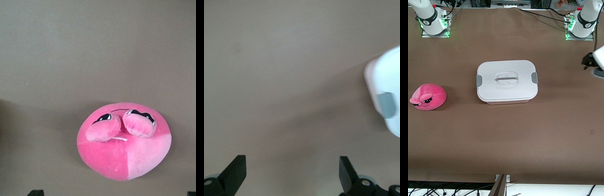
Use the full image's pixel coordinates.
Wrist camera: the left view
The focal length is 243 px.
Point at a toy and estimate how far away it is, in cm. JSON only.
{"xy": [124, 142], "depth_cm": 41.5}
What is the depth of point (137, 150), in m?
0.424
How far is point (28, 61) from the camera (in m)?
0.545
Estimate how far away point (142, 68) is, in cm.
54.6
